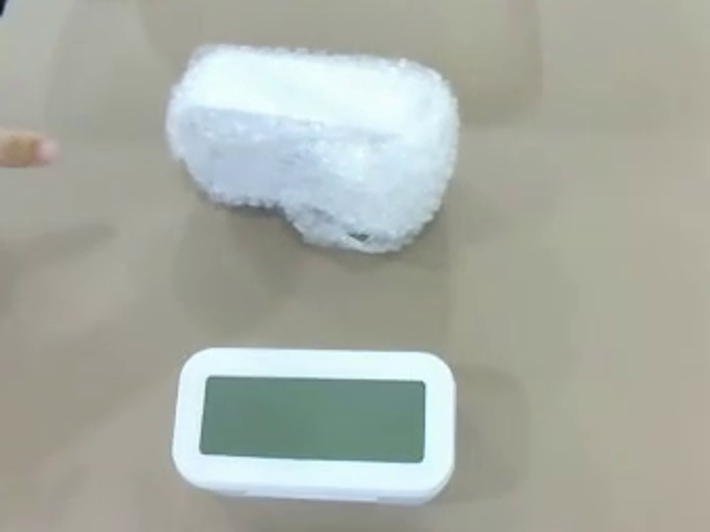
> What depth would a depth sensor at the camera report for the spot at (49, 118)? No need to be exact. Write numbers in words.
Four hundred ninety-eight millimetres.
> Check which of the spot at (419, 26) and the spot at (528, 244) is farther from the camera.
The spot at (419, 26).
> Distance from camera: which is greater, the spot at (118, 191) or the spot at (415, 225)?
The spot at (118, 191).
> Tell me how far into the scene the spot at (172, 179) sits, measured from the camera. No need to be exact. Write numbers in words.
Four hundred sixty-nine millimetres.
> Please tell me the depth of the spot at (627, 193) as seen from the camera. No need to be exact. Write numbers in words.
Four hundred forty-three millimetres.
